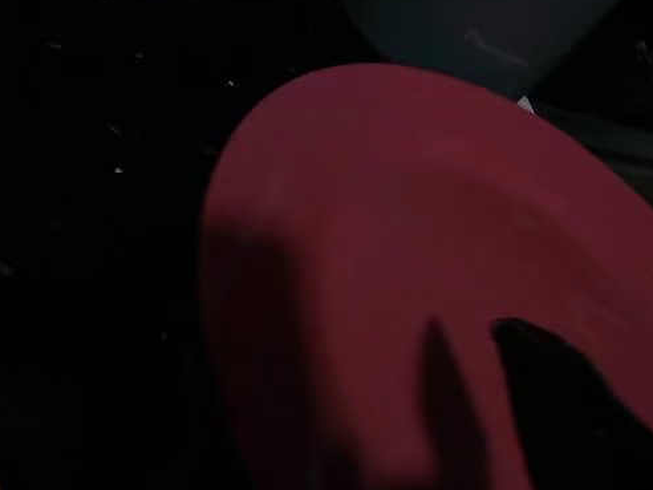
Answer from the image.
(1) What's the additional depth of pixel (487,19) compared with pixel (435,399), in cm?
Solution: 9.8 cm
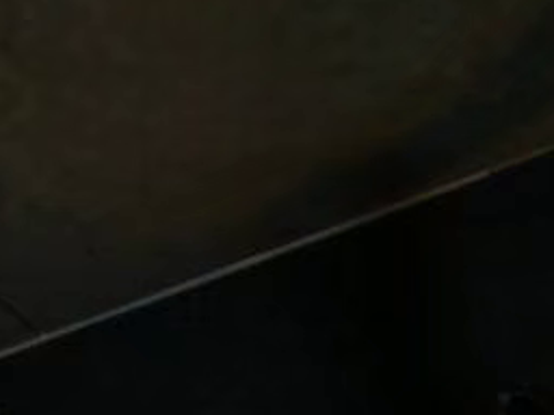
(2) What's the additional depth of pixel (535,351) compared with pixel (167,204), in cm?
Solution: 23.7 cm
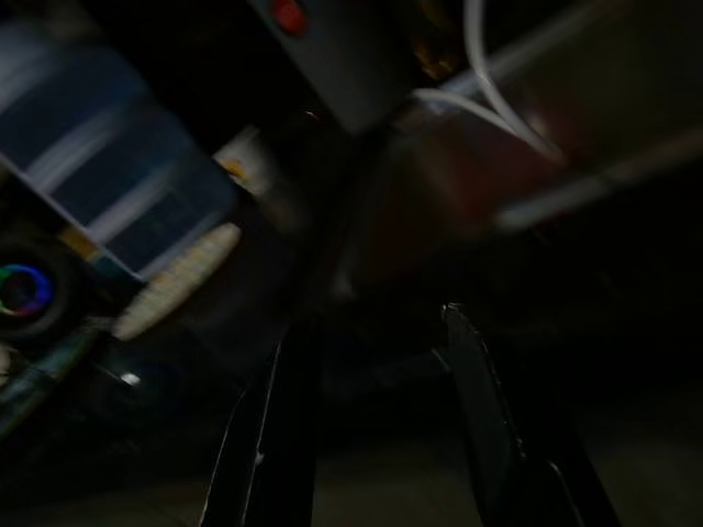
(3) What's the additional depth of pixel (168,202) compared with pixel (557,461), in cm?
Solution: 62.9 cm
